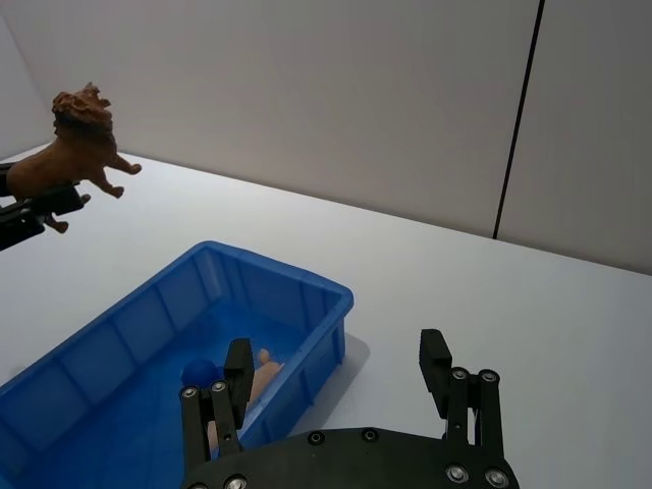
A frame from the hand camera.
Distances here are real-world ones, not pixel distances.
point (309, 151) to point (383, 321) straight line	289 mm
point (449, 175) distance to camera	488 mm
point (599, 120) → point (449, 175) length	159 mm
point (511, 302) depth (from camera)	406 mm
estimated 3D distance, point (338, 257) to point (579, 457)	298 mm
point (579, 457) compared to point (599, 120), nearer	Point (579, 457)
